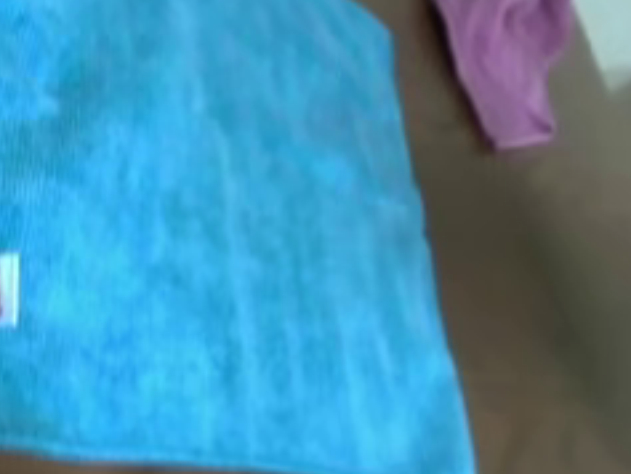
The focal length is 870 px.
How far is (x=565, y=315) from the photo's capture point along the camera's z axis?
2.166 ft

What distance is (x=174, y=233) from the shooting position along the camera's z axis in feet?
1.090

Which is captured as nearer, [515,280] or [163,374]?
[163,374]

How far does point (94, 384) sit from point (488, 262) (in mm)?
355

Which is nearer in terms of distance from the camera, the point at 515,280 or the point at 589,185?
the point at 515,280

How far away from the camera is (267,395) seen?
0.344 meters

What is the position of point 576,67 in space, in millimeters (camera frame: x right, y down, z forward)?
(297, -195, 999)

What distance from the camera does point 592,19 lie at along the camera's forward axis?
3.839ft

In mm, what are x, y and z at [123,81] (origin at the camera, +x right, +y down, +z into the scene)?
(-77, -62, 339)

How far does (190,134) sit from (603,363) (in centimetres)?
44.5

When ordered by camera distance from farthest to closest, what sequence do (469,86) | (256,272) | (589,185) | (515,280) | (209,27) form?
(589,185), (469,86), (515,280), (209,27), (256,272)

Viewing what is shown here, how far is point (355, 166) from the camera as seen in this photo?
0.473 metres

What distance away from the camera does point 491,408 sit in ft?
1.644

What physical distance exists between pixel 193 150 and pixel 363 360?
5.06 inches

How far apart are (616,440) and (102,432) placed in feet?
1.567

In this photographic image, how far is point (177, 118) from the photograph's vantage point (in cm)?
35.9

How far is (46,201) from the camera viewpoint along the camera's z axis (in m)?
0.284

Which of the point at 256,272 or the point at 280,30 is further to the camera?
the point at 280,30

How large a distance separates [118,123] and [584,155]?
65.0 centimetres

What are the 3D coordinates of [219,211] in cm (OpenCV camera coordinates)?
(-4.1, -1.1, 36.2)

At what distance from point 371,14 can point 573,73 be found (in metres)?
0.474

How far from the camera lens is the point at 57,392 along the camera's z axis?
0.262m

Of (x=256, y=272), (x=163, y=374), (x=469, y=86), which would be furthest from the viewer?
(x=469, y=86)
